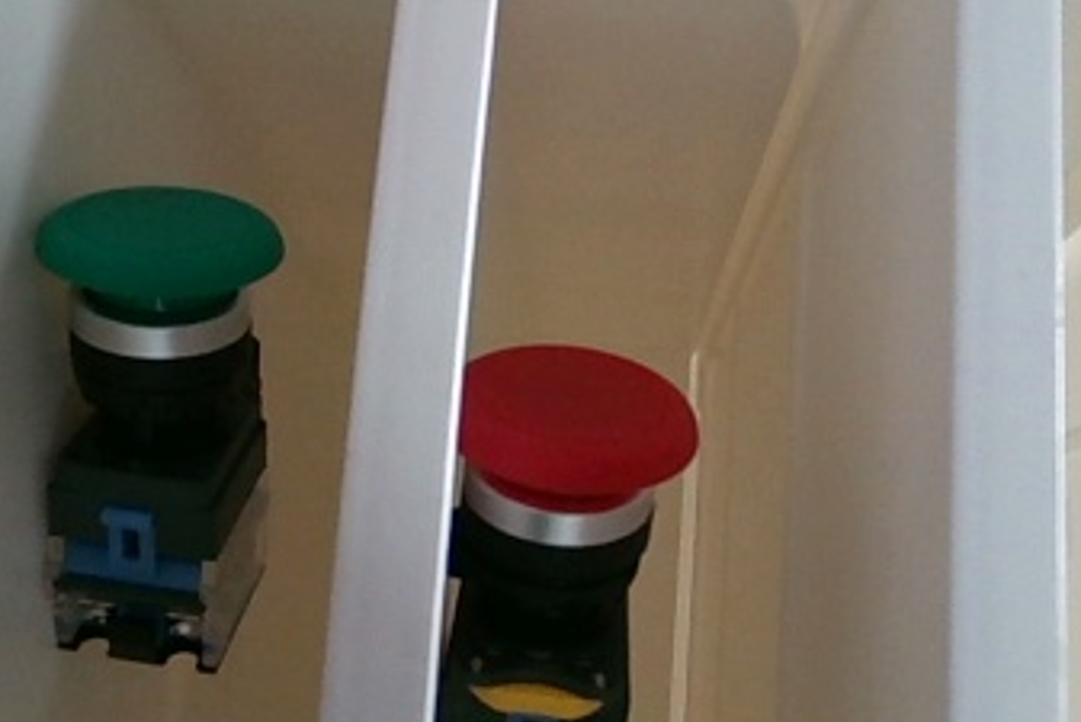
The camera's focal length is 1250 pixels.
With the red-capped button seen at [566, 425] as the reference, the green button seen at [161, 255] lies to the left in the picture.
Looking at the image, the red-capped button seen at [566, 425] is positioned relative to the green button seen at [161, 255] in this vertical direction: down.
